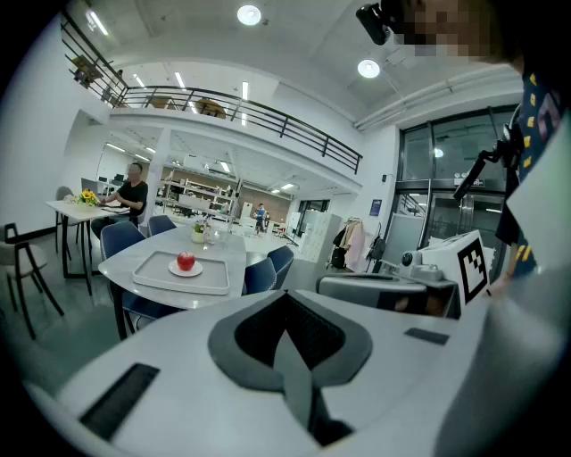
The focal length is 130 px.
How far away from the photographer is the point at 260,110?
278.3 centimetres

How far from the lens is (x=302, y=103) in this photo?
305.3 cm

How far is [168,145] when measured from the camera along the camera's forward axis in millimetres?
2208

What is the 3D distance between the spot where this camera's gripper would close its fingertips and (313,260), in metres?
4.579

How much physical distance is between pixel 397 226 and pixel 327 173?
2247mm

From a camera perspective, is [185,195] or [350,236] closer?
[185,195]

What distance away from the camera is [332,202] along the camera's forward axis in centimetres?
491.9

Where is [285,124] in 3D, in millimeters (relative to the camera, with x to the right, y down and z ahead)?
(19, -2630, 3007)

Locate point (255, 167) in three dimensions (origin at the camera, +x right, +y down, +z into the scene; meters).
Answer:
(-1.047, -2.155, 4.649)

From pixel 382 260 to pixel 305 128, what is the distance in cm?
401.7

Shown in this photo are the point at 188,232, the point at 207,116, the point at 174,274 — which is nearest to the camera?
the point at 174,274

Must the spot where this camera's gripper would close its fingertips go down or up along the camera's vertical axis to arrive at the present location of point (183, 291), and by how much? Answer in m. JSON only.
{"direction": "down", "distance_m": 0.180}

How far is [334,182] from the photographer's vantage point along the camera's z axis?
358.7 cm

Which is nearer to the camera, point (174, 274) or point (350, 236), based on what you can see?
point (174, 274)

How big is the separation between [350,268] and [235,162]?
16.142ft

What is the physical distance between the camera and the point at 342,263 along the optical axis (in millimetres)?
3333

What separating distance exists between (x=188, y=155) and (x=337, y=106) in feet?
14.252

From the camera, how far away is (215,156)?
4242 mm

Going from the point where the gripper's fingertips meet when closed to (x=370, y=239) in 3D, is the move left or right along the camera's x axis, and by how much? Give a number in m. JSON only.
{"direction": "right", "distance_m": 2.054}

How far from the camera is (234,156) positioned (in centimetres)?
389.7

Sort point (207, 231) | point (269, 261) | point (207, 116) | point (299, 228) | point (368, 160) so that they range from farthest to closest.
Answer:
1. point (299, 228)
2. point (368, 160)
3. point (207, 116)
4. point (207, 231)
5. point (269, 261)

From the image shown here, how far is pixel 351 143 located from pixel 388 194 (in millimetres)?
2101

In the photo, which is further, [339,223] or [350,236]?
[339,223]

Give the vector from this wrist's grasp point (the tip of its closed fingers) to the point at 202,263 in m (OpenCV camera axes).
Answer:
(-0.435, 0.142, 0.516)

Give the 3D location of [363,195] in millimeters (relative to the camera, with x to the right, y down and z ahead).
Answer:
(2296, -882, 3546)

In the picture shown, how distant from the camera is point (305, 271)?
3326 millimetres

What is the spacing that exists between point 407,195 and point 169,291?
173.51 inches
